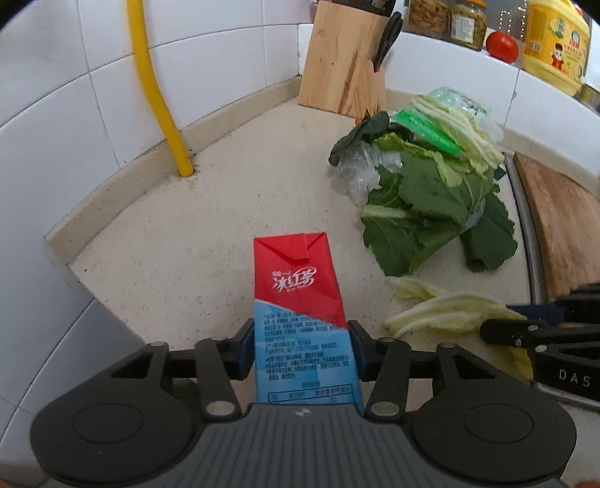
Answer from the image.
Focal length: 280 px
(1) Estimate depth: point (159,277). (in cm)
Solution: 21.3
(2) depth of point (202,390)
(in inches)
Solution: 2.6
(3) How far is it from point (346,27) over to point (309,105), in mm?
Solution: 173
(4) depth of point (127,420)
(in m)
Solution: 0.049
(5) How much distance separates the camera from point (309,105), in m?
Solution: 0.463
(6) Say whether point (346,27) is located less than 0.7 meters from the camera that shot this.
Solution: yep
